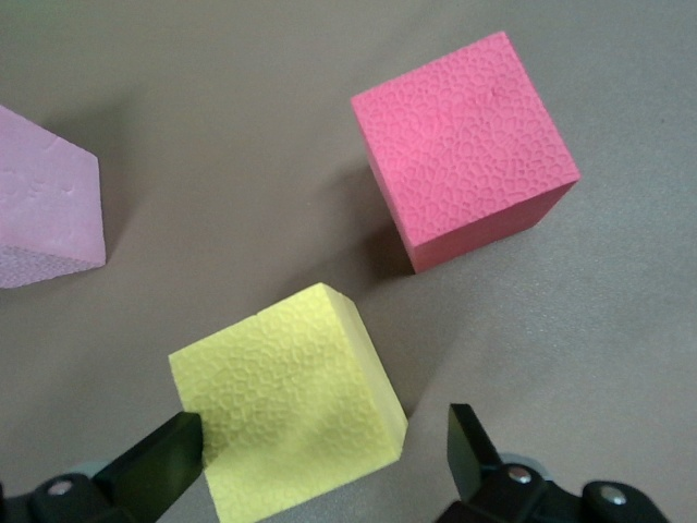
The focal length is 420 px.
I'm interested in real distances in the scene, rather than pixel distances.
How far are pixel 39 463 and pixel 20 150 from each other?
0.507 ft

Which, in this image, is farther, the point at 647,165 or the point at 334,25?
the point at 334,25

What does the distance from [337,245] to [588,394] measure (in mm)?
131

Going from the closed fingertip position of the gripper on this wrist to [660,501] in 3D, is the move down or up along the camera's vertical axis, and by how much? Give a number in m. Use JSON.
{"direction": "down", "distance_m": 0.034}

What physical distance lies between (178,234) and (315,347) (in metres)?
0.123

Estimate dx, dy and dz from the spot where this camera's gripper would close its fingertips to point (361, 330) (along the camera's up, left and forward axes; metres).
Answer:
(0.034, -0.014, 0.019)

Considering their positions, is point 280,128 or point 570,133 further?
point 280,128

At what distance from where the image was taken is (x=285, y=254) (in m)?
0.212

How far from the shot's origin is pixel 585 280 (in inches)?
7.46

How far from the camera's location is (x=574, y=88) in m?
0.203

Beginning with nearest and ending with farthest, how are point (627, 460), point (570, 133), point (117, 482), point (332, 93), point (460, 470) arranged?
1. point (117, 482)
2. point (460, 470)
3. point (627, 460)
4. point (570, 133)
5. point (332, 93)

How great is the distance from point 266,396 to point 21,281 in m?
0.170

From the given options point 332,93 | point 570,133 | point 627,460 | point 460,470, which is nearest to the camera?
point 460,470

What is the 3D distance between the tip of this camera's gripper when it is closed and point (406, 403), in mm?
45

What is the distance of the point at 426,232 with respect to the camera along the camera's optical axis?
0.145 m

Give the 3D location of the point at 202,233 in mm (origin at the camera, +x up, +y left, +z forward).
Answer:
(17, 78, 220)

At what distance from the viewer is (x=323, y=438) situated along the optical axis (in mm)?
133

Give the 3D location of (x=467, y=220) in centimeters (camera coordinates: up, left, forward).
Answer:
(1.6, -3.9, 14.4)

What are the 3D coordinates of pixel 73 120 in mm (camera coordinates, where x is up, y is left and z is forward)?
(85, 162, 243)

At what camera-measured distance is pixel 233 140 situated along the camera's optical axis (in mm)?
226

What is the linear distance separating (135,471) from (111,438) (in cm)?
12.6

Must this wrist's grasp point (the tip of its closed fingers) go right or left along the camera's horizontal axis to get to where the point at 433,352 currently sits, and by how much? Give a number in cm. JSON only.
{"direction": "right", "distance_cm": 4.8}

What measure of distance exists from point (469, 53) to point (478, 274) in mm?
94

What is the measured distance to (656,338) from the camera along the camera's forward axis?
0.182m

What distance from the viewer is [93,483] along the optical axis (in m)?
0.099

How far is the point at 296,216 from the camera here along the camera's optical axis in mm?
214
